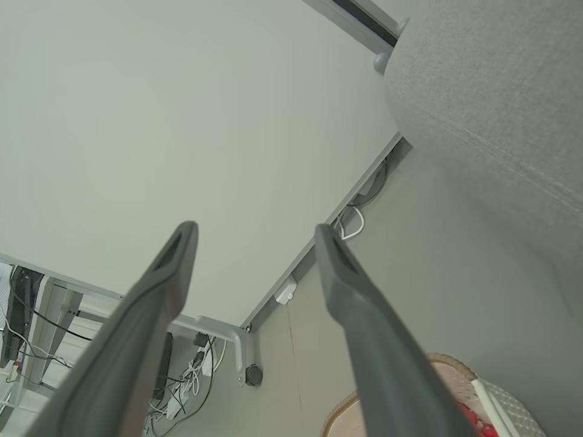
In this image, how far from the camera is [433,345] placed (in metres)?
0.560

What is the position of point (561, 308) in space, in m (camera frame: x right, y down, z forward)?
(0.371, 0.124, 0.432)

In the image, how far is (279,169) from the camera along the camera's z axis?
0.774 meters

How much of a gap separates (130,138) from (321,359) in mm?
731

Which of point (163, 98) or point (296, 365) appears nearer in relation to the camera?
point (163, 98)

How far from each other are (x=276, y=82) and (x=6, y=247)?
0.892 meters

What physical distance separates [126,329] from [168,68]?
0.679 metres

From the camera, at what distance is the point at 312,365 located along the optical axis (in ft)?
2.630

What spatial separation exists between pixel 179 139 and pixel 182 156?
0.045m

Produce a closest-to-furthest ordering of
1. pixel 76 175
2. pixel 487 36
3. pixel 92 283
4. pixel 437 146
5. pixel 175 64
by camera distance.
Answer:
pixel 487 36, pixel 437 146, pixel 175 64, pixel 76 175, pixel 92 283

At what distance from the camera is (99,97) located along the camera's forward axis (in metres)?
0.605

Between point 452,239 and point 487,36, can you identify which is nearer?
point 487,36

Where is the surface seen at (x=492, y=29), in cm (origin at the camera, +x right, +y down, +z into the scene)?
(15.6, -14.7, 23.8)

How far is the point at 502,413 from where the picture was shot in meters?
0.311

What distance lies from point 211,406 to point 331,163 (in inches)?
43.44

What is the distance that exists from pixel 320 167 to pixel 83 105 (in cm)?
58.0

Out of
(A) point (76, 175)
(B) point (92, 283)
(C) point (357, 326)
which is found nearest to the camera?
(C) point (357, 326)

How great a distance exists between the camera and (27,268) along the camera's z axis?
0.887 meters

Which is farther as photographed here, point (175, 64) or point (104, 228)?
point (104, 228)

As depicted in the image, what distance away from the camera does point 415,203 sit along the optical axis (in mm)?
737

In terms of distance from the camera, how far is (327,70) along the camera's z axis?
66.4cm

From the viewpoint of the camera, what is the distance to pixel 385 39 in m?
0.655

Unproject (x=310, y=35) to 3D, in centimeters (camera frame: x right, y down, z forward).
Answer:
(3.9, -38.3, 61.9)
